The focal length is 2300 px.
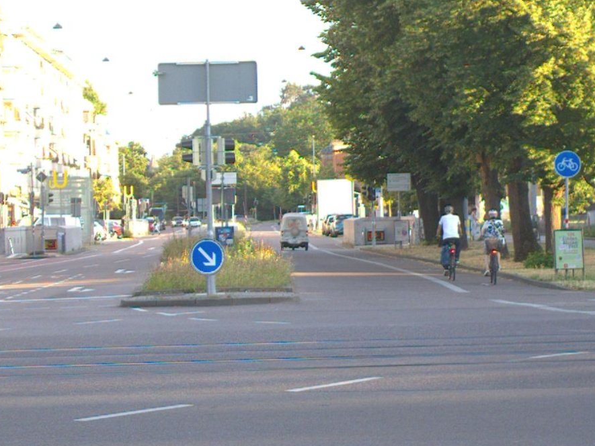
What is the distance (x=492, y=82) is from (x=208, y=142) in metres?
15.2

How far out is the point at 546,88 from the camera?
5766 cm

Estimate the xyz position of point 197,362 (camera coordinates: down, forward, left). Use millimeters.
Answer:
(1454, 24109, 1039)

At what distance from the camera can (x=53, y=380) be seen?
21.7 meters

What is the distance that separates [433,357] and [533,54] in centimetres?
3821

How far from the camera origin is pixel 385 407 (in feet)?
60.1

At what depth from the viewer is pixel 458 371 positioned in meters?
21.9

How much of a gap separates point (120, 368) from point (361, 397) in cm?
468

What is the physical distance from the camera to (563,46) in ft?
187

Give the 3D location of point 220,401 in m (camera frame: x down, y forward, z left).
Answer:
(1.47, 19.10, 0.64)

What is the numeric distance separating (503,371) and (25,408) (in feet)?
16.9

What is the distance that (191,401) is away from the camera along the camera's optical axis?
62.8 feet

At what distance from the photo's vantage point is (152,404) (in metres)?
18.9

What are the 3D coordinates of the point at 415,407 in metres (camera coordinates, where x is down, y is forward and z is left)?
(1.46, 18.32, -0.94)

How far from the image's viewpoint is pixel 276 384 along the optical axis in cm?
2041

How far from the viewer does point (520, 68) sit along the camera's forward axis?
2410 inches
